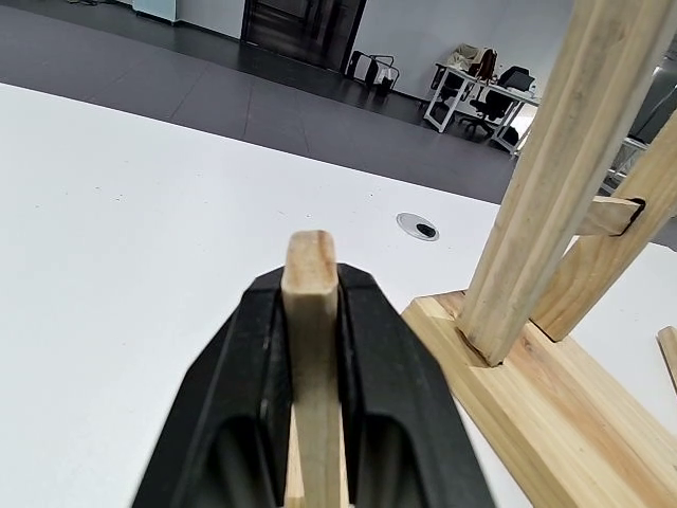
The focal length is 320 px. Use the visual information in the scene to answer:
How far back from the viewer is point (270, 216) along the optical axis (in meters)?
0.343

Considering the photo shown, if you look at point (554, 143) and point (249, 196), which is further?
point (249, 196)

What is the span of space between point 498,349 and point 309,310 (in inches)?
7.79

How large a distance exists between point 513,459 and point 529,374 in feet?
0.217

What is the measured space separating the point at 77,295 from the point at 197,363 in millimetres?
198

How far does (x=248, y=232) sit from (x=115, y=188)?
12.6 cm

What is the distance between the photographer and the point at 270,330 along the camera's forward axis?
0.065 meters

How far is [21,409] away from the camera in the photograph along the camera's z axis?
15.1cm

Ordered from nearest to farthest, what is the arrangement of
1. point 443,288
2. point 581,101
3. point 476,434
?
point 581,101, point 476,434, point 443,288

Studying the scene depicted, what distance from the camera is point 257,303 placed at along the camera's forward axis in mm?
72

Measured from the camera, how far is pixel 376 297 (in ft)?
0.238

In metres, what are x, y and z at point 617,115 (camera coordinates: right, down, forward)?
(0.122, -0.065, 0.138)

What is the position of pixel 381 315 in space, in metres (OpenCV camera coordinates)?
(0.010, 0.010, 0.067)

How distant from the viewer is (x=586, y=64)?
0.143 meters

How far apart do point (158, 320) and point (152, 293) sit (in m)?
0.024

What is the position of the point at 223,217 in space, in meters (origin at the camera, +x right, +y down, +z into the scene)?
(-0.111, -0.049, 0.316)

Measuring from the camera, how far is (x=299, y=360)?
0.253 ft

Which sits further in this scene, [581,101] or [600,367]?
[600,367]

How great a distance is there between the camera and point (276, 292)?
76 millimetres

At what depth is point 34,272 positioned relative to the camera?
0.208 metres

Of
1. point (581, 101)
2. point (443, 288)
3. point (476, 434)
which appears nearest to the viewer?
point (581, 101)

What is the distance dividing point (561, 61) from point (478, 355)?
0.604ft

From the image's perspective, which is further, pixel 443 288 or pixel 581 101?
pixel 443 288
